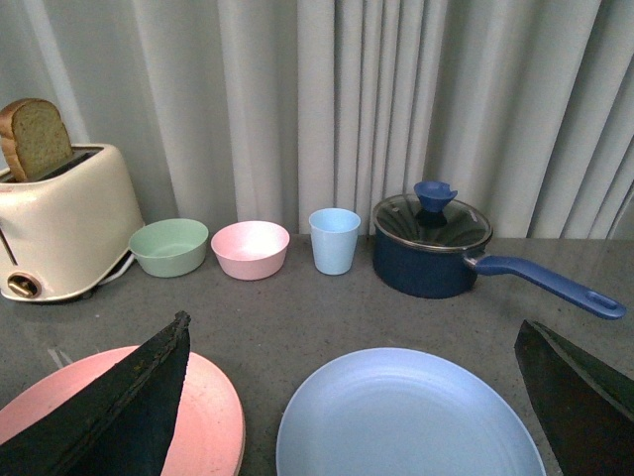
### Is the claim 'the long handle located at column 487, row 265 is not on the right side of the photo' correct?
no

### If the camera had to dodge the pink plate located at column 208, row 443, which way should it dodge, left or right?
right

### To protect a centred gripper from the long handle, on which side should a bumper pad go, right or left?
right

